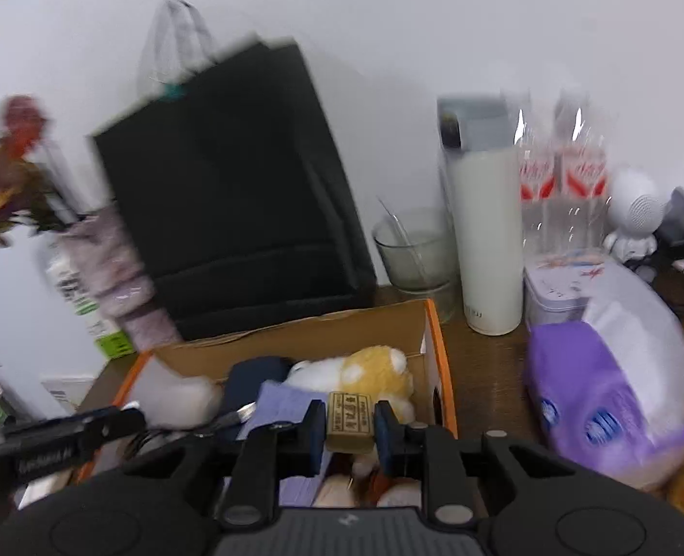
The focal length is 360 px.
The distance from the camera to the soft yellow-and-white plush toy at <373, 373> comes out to 10.6 inches.
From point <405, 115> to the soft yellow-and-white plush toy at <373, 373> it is 10.9 inches.
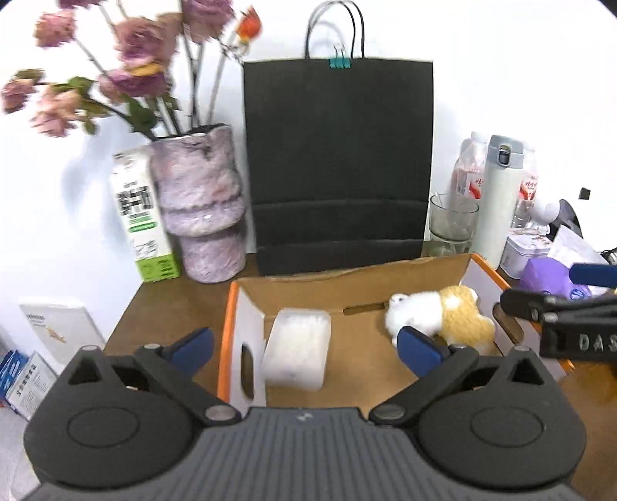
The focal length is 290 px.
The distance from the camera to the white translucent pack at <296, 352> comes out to 11.3 inches.
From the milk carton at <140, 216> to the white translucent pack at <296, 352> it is 12.8 inches.
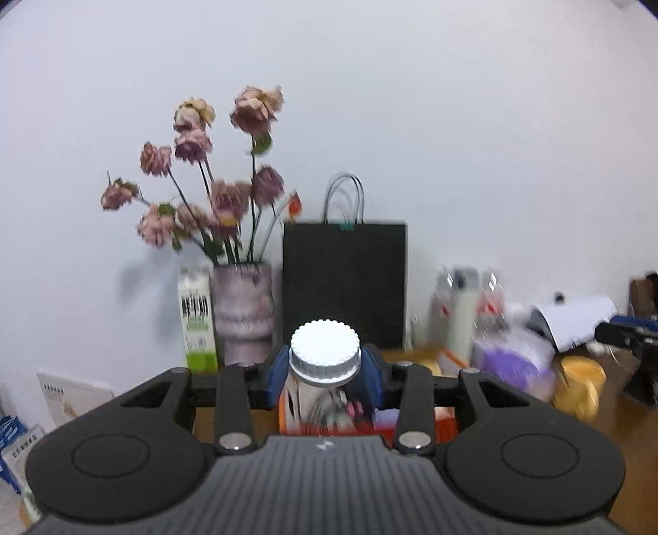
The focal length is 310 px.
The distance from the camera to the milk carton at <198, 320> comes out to 24.3 inches.
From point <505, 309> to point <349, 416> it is 21.2 inches.
